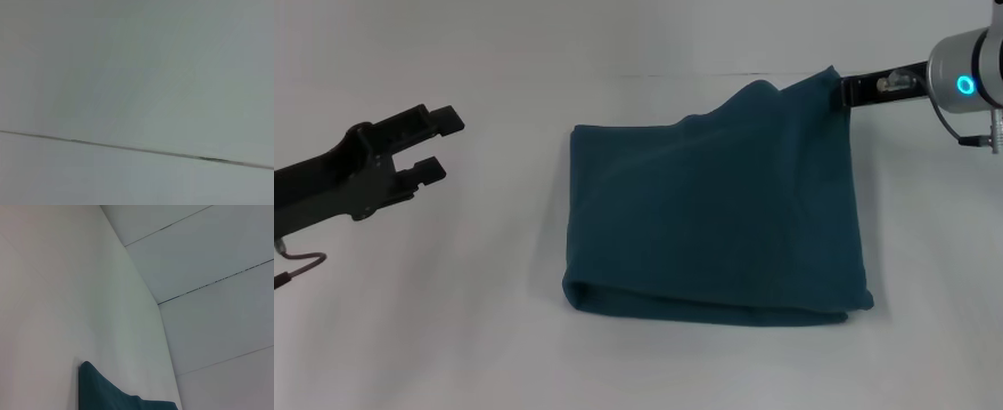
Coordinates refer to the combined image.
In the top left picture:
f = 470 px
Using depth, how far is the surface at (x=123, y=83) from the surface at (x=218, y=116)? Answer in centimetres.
About 9.0 centimetres
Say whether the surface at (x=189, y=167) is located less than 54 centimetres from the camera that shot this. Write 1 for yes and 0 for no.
1
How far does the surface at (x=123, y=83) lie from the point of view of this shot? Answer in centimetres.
About 40.2 centimetres
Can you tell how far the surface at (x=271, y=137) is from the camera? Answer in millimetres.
About 336 millimetres
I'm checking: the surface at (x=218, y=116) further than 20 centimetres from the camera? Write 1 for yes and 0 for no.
1
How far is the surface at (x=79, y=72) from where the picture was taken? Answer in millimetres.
About 424 millimetres
